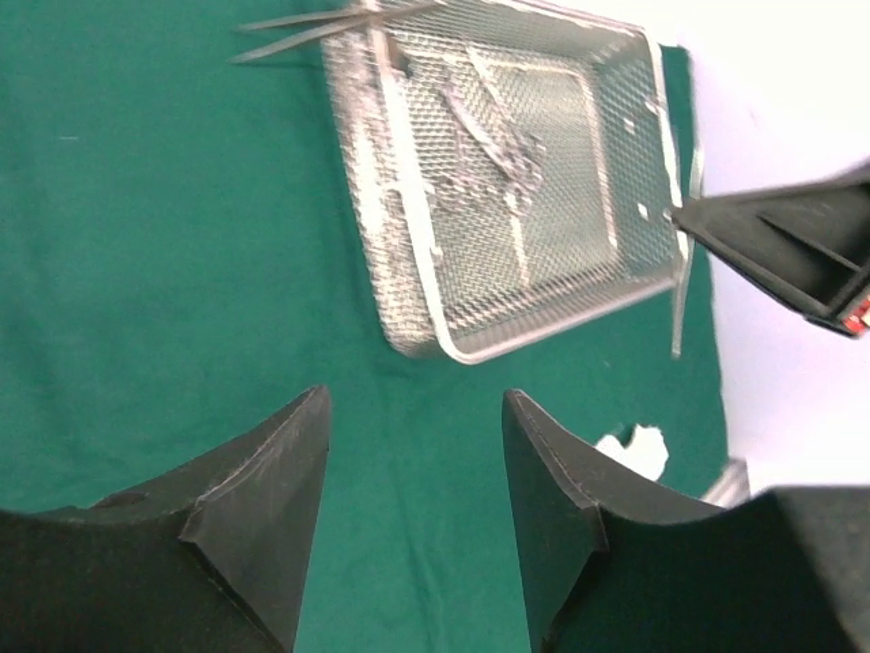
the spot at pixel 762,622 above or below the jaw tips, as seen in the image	below
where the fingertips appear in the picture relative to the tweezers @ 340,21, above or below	below
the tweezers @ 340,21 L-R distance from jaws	left by 6 cm
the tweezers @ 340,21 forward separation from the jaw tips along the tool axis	31 cm
